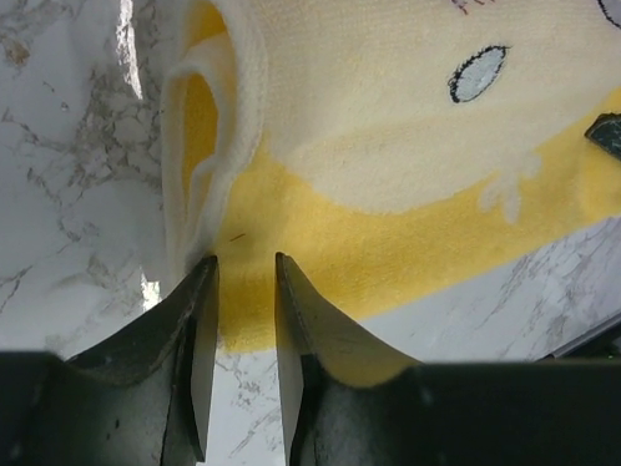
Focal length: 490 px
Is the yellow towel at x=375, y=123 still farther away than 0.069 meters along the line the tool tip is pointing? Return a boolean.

false

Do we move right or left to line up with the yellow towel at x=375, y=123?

right

